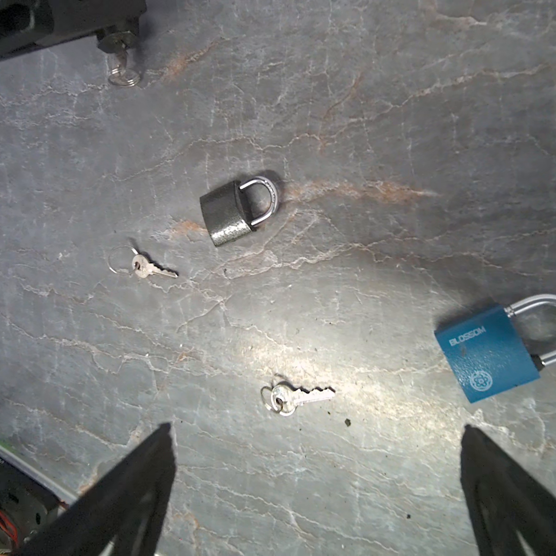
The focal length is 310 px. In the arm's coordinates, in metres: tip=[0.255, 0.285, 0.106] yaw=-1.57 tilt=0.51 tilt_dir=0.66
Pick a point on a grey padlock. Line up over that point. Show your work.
Grey padlock: at (229, 221)
Spot straight below the gripper: (365, 347)
Offset right in the image ≈ -0.082 m
Offset up in the image ≈ 0.070 m
Image right, in the arm's axes = (cos(yaw), sin(yaw)) = (cos(-1.57), sin(-1.57)) = (0.001, -1.000)
Image up, in the arm's axes = (-sin(yaw), cos(yaw)) = (1.000, 0.001)
Move = offset right × image right + offset up × image up = -0.082 × (0.001, -1.000) + 0.070 × (1.000, 0.001) = (0.070, 0.082) m
Target = tip + move = (0.255, 0.285) + (0.070, 0.082) = (0.325, 0.367) m
Length of the move = √(0.070² + 0.082²) = 0.108 m
Lined up before the move (within 0.02 m)? 0.108 ≥ 0.02, so no
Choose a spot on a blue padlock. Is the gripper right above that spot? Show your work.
Blue padlock: at (492, 362)
Spot straight below the gripper: (365, 347)
Offset right in the image ≈ 0.063 m
Offset up in the image ≈ 0.003 m
Image right, in the arm's axes = (cos(yaw), sin(yaw)) = (cos(-1.57), sin(-1.57)) = (0.001, -1.000)
Image up, in the arm's axes = (-sin(yaw), cos(yaw)) = (1.000, 0.001)
Move = offset right × image right + offset up × image up = 0.063 × (0.001, -1.000) + 0.003 × (1.000, 0.001) = (0.003, -0.063) m
Target = tip + move = (0.255, 0.285) + (0.003, -0.063) = (0.258, 0.222) m
Length of the move = √(0.003² + (-0.063)²) = 0.063 m
Lined up (within 0.02 m)? 0.063 ≥ 0.02, so no
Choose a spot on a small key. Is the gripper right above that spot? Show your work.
Small key: at (142, 265)
Spot straight below the gripper: (365, 347)
Offset right in the image ≈ -0.164 m
Offset up in the image ≈ 0.042 m
Image right, in the arm's axes = (cos(yaw), sin(yaw)) = (cos(-1.57), sin(-1.57)) = (0.001, -1.000)
Image up, in the arm's axes = (-sin(yaw), cos(yaw)) = (1.000, 0.001)
Move = offset right × image right + offset up × image up = -0.164 × (0.001, -1.000) + 0.042 × (1.000, 0.001) = (0.042, 0.164) m
Target = tip + move = (0.255, 0.285) + (0.042, 0.164) = (0.297, 0.449) m
Length of the move = √(0.042² + 0.164²) = 0.169 m
Lined up (within 0.02 m)? 0.169 ≥ 0.02, so no
